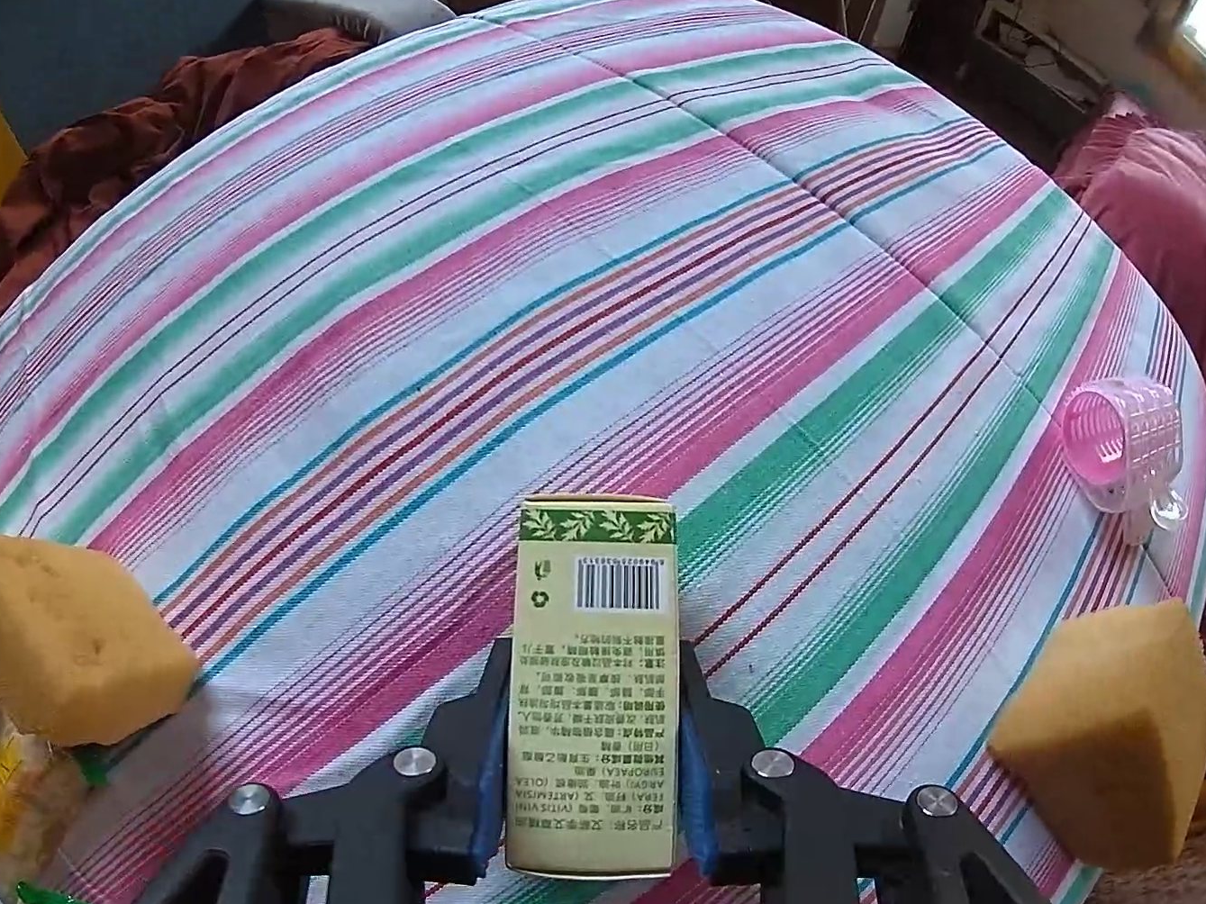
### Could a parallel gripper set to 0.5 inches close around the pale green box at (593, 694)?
No.

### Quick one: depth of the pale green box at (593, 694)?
3.7 inches.

